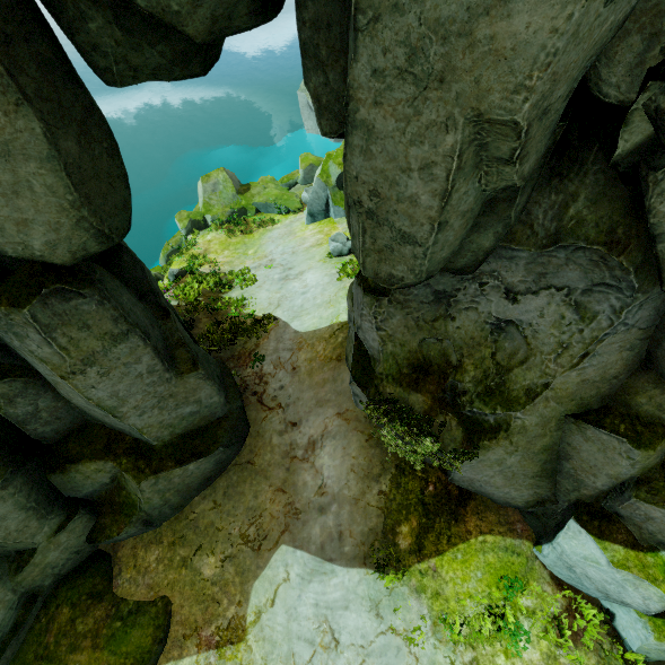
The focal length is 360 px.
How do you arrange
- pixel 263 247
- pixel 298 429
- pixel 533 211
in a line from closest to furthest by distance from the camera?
pixel 533 211 → pixel 298 429 → pixel 263 247

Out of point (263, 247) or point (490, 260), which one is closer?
point (490, 260)

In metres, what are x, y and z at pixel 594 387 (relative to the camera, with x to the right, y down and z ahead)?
(4.43, 0.93, 6.04)

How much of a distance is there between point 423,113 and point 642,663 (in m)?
11.1

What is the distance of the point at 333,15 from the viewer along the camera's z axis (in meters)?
3.97

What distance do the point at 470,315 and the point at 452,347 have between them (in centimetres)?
76

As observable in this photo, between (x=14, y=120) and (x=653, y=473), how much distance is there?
10433 mm

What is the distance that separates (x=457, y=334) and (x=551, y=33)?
16.2 feet

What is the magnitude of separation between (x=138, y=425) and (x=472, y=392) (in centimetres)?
782

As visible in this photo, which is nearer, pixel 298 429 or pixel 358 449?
pixel 358 449

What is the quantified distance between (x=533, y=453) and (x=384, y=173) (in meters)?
5.89

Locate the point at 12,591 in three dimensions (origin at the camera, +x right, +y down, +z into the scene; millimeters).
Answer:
(-7663, 6203, 8836)

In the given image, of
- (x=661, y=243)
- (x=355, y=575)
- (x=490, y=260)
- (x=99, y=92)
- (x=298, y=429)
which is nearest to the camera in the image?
(x=661, y=243)

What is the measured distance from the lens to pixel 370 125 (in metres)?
3.58

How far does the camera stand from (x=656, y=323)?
5.33m

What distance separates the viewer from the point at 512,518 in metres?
7.93

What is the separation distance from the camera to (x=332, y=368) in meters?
10.9

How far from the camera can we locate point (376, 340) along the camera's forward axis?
23.3 feet

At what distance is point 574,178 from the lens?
4.45 meters

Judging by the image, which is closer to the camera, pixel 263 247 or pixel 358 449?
pixel 358 449

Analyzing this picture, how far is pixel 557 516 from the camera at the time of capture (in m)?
7.42

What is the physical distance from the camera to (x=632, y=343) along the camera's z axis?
5.55 metres

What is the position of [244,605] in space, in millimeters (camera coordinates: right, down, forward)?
(-2186, 6798, 9080)
